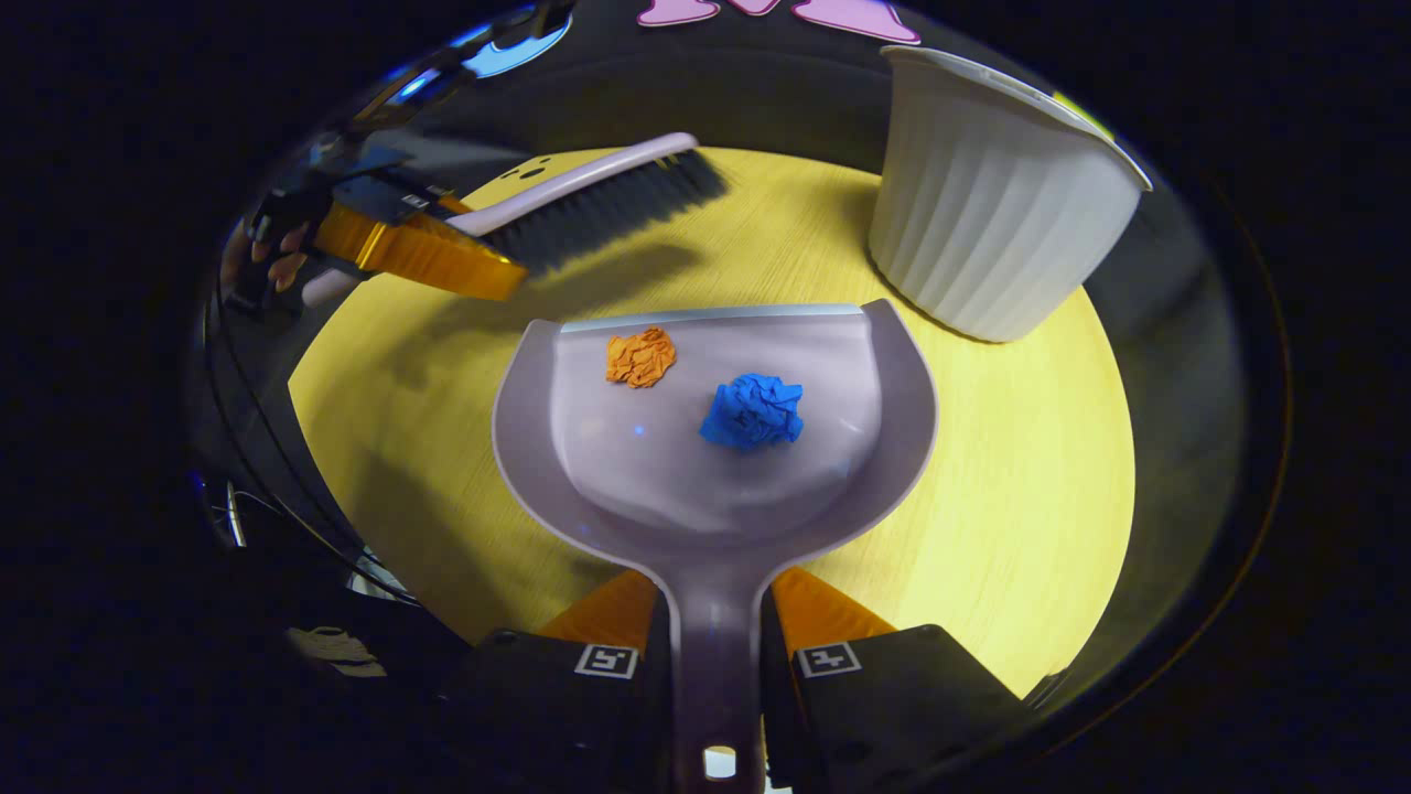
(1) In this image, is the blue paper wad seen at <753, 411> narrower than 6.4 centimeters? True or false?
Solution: True
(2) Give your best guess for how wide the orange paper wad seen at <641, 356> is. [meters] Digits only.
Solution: 0.040
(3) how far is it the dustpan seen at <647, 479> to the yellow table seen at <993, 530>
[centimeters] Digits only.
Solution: 19.9
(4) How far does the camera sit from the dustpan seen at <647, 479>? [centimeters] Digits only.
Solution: 17.2
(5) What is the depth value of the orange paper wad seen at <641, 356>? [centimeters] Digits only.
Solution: 19.1
